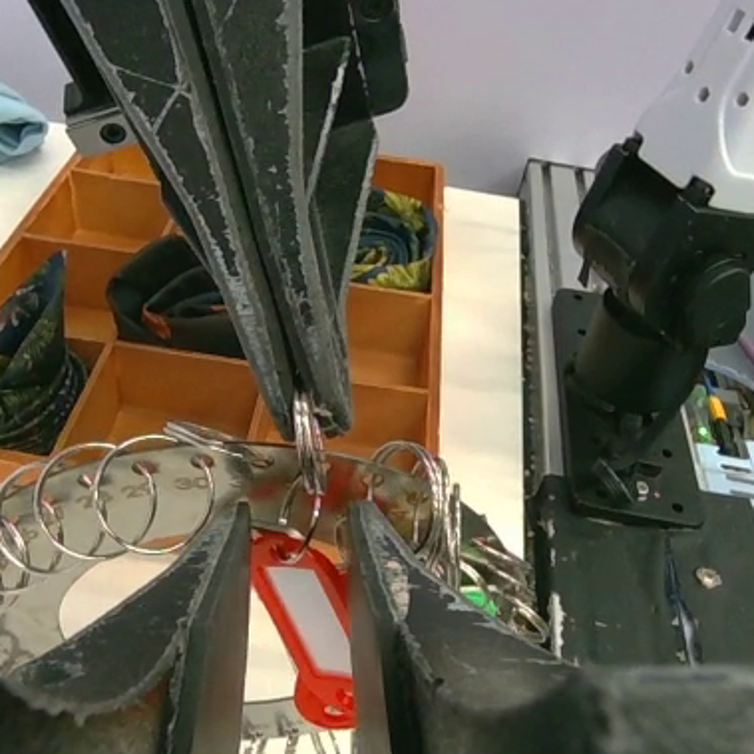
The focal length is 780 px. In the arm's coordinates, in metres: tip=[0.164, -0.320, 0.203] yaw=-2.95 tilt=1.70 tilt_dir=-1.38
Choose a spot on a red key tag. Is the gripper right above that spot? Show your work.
Red key tag: pixel (303, 591)
Where the gripper would land: (296, 516)
Offset right in the picture ≈ 0.002 m
Offset up in the picture ≈ -0.005 m
Picture right, in the arm's axes = (cos(yaw), sin(yaw)) = (cos(-2.95), sin(-2.95)) = (-0.982, -0.190)
Picture up, in the arm's axes = (-sin(yaw), cos(yaw)) = (0.190, -0.982)
Move = offset right × picture right + offset up × picture up = 0.002 × (-0.982, -0.190) + (-0.005) × (0.190, -0.982) = (-0.003, 0.005) m
Target = tip + move = (0.164, -0.320) + (-0.003, 0.005) = (0.161, -0.315) m
Length of the move = √((-0.003)² + 0.005²) = 0.006 m
Lined up (within 0.02 m)? 0.006 < 0.02, so yes
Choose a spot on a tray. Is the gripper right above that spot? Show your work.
Tray: pixel (100, 209)
Where the gripper would land: (296, 516)
Offset right in the picture ≈ -0.130 m
Offset up in the picture ≈ 0.392 m
Picture right, in the arm's axes = (cos(yaw), sin(yaw)) = (cos(-2.95), sin(-2.95)) = (-0.982, -0.190)
Picture up, in the arm's axes = (-sin(yaw), cos(yaw)) = (0.190, -0.982)
Move = offset right × picture right + offset up × picture up = -0.130 × (-0.982, -0.190) + 0.392 × (0.190, -0.982) = (0.202, -0.360) m
Target = tip + move = (0.164, -0.320) + (0.202, -0.360) = (0.366, -0.680) m
Length of the move = √(0.202² + (-0.360)²) = 0.413 m
Lined up (within 0.02 m)? 0.413 ≥ 0.02, so no
